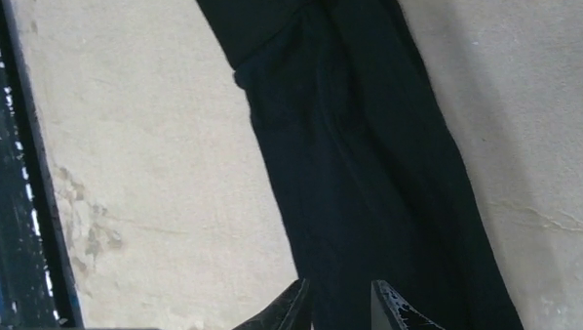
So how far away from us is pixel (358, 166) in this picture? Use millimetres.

195 mm from the camera.

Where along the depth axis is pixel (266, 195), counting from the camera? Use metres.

About 0.235 m.

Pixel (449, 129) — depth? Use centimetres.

18.5 cm from the camera.

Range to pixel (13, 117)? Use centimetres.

I'd say 33.4 cm.

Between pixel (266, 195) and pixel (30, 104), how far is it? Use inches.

Close to 8.0 in.

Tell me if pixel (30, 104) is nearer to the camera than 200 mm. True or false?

False

